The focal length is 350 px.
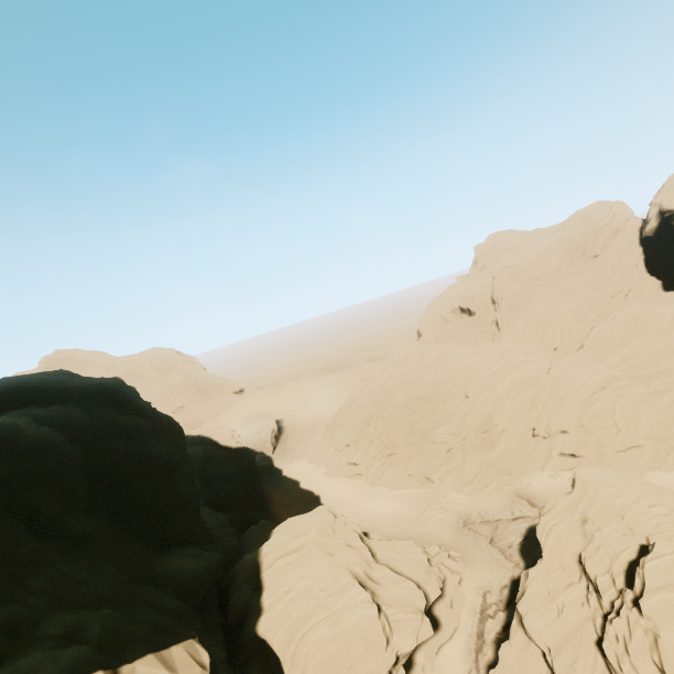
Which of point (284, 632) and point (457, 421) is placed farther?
point (457, 421)

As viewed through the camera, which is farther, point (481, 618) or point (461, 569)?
point (461, 569)

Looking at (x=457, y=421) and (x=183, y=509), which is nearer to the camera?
(x=183, y=509)

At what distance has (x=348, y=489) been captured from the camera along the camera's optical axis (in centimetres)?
4838

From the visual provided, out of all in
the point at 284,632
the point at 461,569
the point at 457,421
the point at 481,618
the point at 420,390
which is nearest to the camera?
the point at 284,632

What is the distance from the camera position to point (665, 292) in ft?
159

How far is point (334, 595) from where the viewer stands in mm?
20150

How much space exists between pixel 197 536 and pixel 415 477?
27.8 metres

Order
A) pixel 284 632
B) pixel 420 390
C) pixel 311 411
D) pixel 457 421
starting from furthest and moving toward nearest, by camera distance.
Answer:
1. pixel 311 411
2. pixel 420 390
3. pixel 457 421
4. pixel 284 632

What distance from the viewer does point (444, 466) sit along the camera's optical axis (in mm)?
44116

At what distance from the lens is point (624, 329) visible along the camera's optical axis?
41992mm

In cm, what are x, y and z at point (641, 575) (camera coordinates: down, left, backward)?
(1078, -1375, -1563)

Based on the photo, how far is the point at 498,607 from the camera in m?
27.5

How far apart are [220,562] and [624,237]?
6518 centimetres

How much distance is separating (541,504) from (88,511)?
41.0m

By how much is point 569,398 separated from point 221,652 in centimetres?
3931

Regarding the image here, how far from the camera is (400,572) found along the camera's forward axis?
24.7 meters

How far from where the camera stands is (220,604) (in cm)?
2553

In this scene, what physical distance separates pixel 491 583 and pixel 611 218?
177 feet

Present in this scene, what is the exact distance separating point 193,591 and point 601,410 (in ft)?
134

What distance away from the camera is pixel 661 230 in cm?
4714

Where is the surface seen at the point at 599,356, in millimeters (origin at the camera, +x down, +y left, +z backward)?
(2369, -31327, -41617)

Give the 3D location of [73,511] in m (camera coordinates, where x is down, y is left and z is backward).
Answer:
(11.83, 17.78, -23.85)
